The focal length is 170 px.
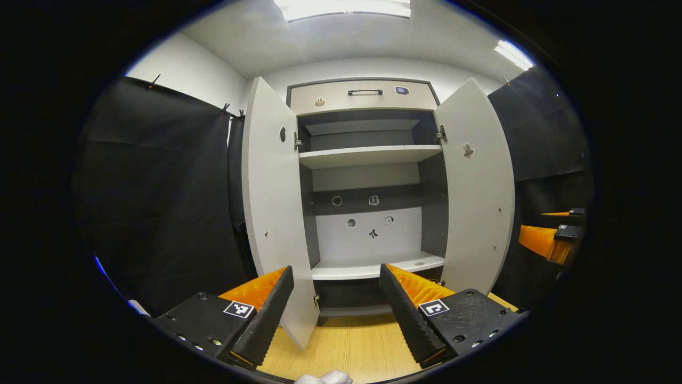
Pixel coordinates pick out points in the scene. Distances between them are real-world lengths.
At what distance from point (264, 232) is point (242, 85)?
1.947 meters

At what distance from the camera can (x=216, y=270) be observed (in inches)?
26.76

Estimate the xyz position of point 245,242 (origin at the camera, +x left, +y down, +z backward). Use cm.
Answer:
(55.2, 32.3, -86.4)

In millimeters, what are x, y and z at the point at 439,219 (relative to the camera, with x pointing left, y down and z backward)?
(-339, 97, -502)

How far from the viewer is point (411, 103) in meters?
0.405

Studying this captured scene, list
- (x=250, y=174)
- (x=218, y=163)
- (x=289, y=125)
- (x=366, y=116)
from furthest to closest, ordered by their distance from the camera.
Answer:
1. (x=218, y=163)
2. (x=366, y=116)
3. (x=289, y=125)
4. (x=250, y=174)

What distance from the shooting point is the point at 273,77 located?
1.230 meters

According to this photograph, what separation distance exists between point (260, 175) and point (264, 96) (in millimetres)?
174

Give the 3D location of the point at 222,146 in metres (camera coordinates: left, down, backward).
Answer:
(0.713, -0.329, -0.832)

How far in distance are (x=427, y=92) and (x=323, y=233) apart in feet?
2.353

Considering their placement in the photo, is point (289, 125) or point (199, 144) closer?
point (289, 125)

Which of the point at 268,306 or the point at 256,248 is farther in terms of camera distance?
the point at 256,248

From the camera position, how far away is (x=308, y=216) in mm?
582

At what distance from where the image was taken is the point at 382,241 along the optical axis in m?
0.679

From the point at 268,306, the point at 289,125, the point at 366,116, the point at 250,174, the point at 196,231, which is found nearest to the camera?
the point at 268,306

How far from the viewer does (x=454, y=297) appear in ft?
0.206

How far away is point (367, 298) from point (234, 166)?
1.043 metres

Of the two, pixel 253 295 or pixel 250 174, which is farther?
pixel 250 174

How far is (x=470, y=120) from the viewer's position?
0.270 meters

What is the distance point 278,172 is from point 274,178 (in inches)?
1.14

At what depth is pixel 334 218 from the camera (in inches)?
27.04

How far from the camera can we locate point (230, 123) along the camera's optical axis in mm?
891

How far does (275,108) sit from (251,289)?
0.368 metres
